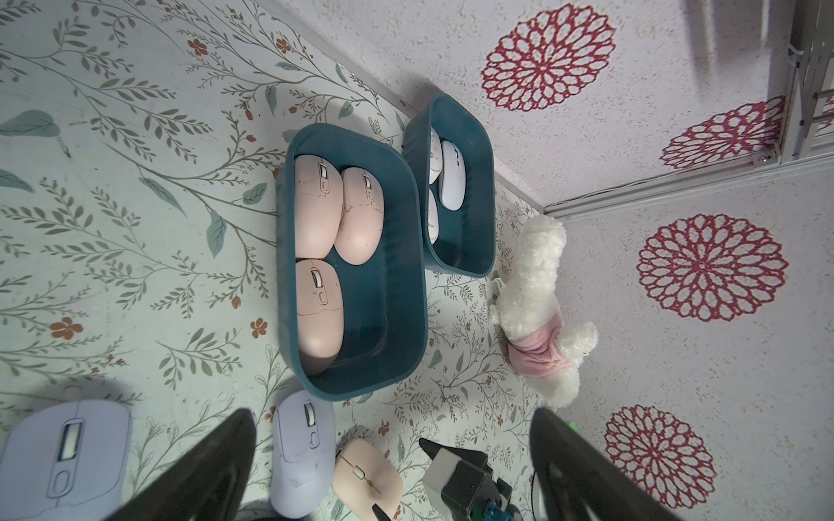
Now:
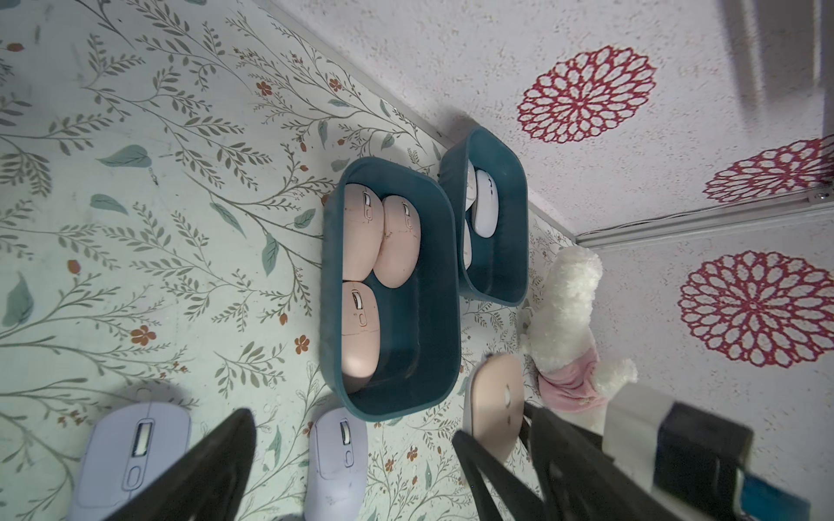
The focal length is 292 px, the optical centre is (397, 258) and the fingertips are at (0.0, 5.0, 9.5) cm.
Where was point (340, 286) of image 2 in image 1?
[293, 265]
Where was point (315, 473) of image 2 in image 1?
[279, 457]
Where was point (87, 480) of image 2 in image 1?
[4, 491]
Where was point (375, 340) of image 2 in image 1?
[338, 319]
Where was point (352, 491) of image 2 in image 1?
[319, 471]
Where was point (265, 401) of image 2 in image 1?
[220, 390]
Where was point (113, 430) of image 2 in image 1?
[34, 435]
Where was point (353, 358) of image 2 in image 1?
[315, 338]
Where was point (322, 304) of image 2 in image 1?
[279, 284]
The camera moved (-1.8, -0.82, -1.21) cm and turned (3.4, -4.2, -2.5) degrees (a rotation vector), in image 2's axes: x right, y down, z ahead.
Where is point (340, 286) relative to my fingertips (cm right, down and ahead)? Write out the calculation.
Same point in image 1: (293, 265)
Lens distortion: small
Corrected for the turn = (293, 265) rotated by (-3.4, 4.2, 2.5) degrees = (316, 278)
Shift in x = 316 - 340 = -24 px
Pixels from centre = 316 - 397 = -81 px
Depth = (focal length * move right - pixels from centre * move ahead) / shift = (292 * (-1.8) - (-81) * (-1.21)) / (-24) = (-525.6 - 98.01) / (-24) = -623.61 / (-24) = 26.0 cm
Right of the camera = (x - centre x) * depth / focal length = (340 - 397) * 26.0 / 292 = -5.1 cm
Down from the camera = (y - centre y) * depth / focal length = (286 - 258) * 26.0 / 292 = 2.5 cm
From the fingertips = (right, down, depth) - fingertips = (-5.1, 2.5, 26.0) - (0.0, 5.0, 9.5) = (-5.1, -2.5, 16.5) cm
Would the fingertips close on that exact spot? no
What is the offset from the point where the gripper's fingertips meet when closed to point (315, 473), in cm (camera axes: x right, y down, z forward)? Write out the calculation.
Same point in image 1: (279, 457)
Lens distortion: small
Corrected for the turn = (279, 457) rotated by (-3.4, 4.2, 2.5) degrees = (290, 472)
Shift in x = 290 - 315 = -25 px
Pixels from centre = 290 - 397 = -107 px
Depth = (focal length * move right - pixels from centre * move ahead) / shift = (292 * (-1.8) - (-107) * (-1.21)) / (-25) = (-525.6 - 129.47) / (-25) = -655.07 / (-25) = 26.2 cm
Right of the camera ~ -7.3 cm
Down from the camera ~ 18.2 cm
From the fingertips = (right, down, depth) - fingertips = (-7.3, 18.2, 26.2) - (0.0, 5.0, 9.5) = (-7.3, 13.2, 16.7) cm
Would the fingertips close on that exact spot? no
